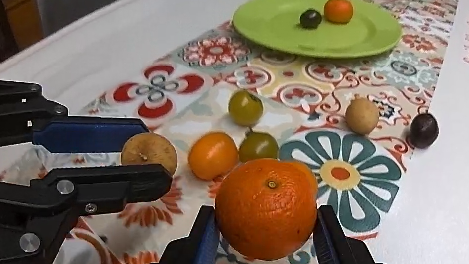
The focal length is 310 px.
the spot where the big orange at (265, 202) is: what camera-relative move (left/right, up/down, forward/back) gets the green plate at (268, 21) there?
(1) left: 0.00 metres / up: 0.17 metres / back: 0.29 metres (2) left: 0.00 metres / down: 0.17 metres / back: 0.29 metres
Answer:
(2) left: 0.00 metres / down: 0.17 metres / back: 0.29 metres
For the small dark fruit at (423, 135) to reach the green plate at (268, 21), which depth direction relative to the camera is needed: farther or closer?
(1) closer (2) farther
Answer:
(2) farther
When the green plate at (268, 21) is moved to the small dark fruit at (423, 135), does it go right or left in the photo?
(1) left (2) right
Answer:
(2) right
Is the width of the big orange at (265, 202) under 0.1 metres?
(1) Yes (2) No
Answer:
(1) Yes
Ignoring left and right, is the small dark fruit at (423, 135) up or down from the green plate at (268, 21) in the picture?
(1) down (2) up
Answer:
(1) down
